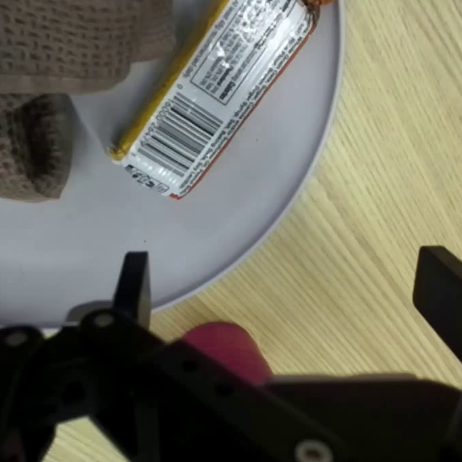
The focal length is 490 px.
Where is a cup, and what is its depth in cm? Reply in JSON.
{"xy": [226, 346], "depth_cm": 28.9}
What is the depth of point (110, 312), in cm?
11.5
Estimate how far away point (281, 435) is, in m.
0.072
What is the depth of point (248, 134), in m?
0.253
